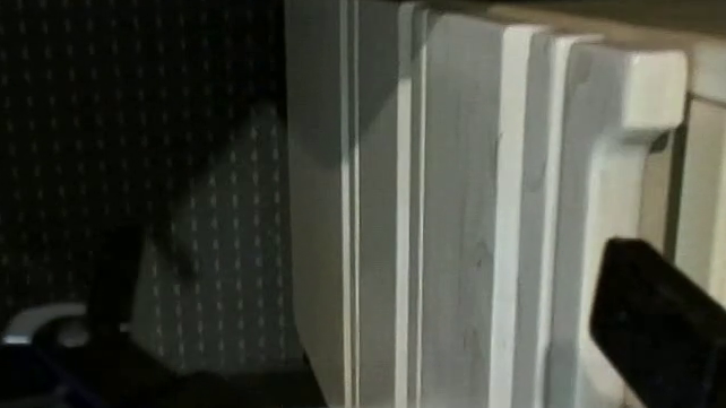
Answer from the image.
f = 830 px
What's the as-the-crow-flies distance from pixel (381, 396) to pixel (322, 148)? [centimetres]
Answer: roughly 23.0 centimetres
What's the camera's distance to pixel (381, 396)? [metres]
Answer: Approximately 0.588 metres.
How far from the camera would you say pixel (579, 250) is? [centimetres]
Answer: The camera is 30.0 centimetres from pixel (579, 250).
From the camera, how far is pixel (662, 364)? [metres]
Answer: Pixel (662, 364) sits about 0.149 metres away.
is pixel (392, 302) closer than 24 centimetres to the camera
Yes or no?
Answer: No.
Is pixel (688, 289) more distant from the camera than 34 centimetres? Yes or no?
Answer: No.
